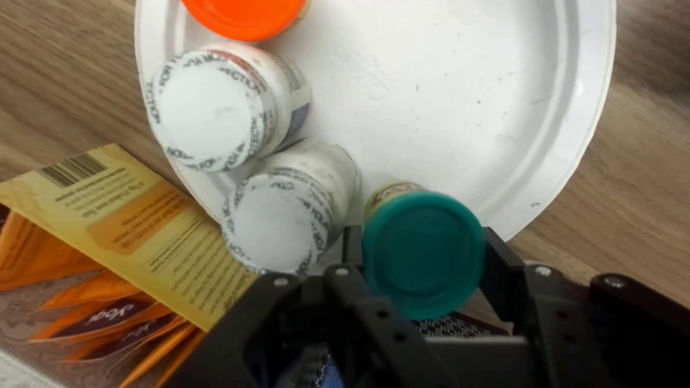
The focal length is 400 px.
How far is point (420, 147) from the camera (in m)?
0.211
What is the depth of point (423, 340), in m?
0.088
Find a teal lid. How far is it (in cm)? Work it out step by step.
Location: (422, 238)
Edge pixels: (422, 191), (425, 318)
Span in pixels = sqrt((425 - 422)^2 + (318 - 191)^2) = 127 px
Actual span ≈ 4.9 cm
Distance = focal length * actual span / span in pixels = 400 * 4.9 / 127 = 15.4 cm
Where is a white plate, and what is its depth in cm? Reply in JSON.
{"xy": [461, 82], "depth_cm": 19.9}
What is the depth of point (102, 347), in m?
0.176
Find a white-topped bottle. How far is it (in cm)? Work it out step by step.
Location: (286, 209)
Edge pixels: (251, 170), (334, 242)
Span in pixels = sqrt((334 - 251)^2 + (242 - 170)^2) = 110 px
Actual span ≈ 3.8 cm
Distance = focal length * actual span / span in pixels = 400 * 3.8 / 110 = 13.8 cm
